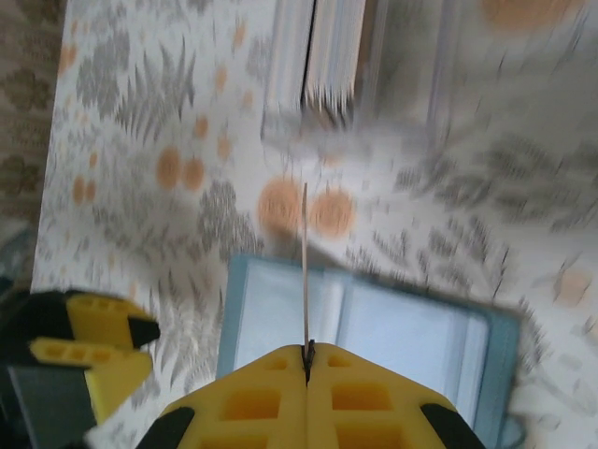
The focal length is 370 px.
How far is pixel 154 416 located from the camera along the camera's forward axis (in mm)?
329

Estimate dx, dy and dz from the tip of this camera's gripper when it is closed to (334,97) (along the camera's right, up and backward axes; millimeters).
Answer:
(12, 89, -60)

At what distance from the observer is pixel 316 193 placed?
0.738 feet

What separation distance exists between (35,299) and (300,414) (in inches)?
9.99

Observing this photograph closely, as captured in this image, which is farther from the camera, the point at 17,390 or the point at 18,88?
the point at 18,88

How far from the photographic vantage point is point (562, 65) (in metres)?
0.148

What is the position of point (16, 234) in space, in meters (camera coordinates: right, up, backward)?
(-0.163, -0.006, -0.206)

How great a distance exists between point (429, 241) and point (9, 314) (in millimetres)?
251

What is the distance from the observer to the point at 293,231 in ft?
0.772

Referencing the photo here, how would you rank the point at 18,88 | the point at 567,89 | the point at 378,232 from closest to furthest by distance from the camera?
the point at 567,89 < the point at 378,232 < the point at 18,88

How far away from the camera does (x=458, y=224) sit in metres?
0.171

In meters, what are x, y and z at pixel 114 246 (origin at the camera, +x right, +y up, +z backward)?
(-0.204, -0.024, -0.396)

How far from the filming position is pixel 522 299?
153 millimetres

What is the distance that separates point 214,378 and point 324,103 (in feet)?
0.730

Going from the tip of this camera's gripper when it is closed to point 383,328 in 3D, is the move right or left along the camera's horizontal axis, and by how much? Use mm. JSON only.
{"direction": "right", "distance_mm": 42}

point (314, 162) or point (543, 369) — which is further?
point (314, 162)

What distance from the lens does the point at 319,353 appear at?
84mm

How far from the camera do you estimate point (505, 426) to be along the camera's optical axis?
153 millimetres

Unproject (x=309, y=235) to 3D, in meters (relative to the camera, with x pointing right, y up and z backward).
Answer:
(0.005, -0.007, -0.226)

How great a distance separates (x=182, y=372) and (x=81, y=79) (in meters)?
0.416

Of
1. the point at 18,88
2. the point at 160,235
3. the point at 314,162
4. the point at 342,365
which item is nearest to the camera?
the point at 342,365

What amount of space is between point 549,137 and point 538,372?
9.7 centimetres

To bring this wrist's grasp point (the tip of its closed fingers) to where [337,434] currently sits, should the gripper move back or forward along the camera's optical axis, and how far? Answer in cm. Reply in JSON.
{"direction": "back", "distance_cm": 3.8}

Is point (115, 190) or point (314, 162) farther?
point (115, 190)

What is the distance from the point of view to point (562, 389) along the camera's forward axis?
0.468 ft

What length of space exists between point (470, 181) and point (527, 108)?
0.037 m

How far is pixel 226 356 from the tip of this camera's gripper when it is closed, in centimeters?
18.1
